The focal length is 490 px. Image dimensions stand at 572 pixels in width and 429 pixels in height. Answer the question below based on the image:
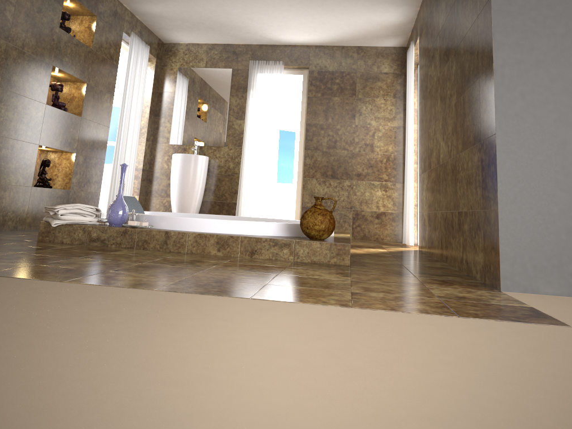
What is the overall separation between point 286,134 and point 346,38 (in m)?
16.6

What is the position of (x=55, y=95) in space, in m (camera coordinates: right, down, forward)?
(-2.16, -1.10, 4.43)

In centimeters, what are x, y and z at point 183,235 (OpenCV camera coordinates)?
(-64, 13, 313)

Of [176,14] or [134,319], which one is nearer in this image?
[134,319]

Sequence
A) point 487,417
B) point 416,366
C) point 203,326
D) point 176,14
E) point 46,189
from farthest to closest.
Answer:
point 176,14 → point 46,189 → point 203,326 → point 416,366 → point 487,417

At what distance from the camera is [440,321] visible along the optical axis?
1.55 m

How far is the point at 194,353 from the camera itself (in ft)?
3.51

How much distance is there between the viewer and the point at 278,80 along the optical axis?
6.29m

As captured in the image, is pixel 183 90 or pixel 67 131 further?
pixel 183 90

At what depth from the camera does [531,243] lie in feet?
7.52

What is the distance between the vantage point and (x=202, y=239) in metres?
3.12

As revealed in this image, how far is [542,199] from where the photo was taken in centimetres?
228

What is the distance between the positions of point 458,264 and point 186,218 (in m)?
1.75

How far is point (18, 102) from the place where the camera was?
3.80 m

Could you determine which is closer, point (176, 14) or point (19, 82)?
point (19, 82)

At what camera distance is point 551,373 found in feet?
3.61

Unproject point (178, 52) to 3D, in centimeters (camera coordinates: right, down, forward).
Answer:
(-150, -223, 647)

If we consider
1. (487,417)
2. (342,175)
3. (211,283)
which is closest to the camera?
(487,417)

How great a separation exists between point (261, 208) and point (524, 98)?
4277 mm

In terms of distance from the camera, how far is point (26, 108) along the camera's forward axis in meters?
3.91

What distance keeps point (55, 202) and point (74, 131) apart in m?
0.69

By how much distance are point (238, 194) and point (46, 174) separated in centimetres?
243

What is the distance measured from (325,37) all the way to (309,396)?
18.5 feet
